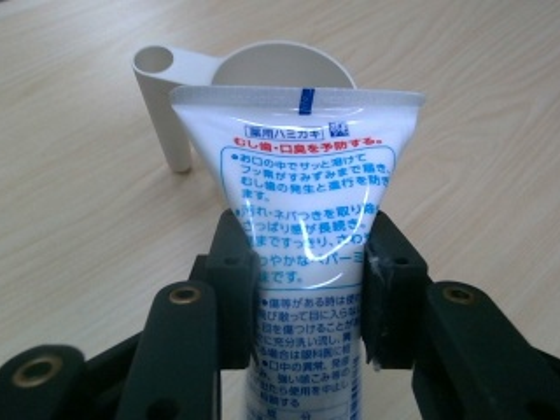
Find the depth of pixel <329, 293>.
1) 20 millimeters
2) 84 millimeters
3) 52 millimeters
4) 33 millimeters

2

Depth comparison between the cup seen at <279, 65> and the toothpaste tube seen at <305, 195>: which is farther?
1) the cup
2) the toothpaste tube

1

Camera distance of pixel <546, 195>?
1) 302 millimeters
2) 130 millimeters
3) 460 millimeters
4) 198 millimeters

1

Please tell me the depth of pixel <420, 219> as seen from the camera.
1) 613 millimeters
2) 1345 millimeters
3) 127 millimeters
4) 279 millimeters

4

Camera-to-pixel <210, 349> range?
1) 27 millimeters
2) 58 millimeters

2

